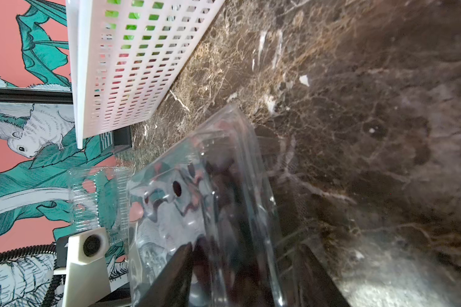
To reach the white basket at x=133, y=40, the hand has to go left.
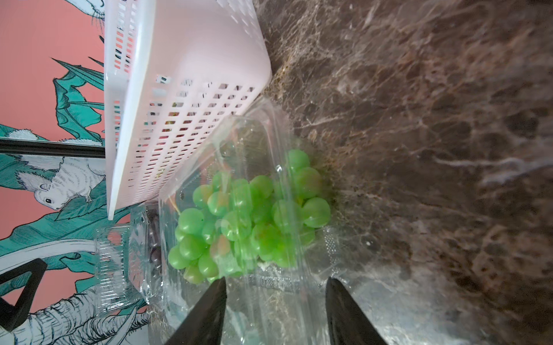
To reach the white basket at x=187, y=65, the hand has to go left.
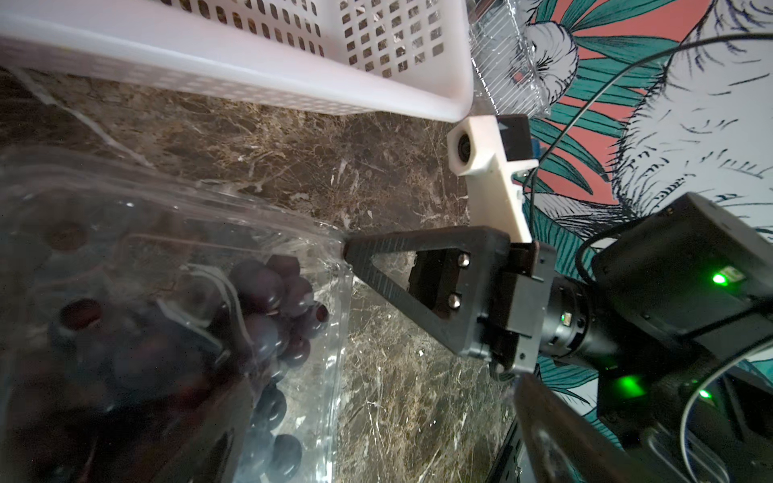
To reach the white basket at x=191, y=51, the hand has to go left.
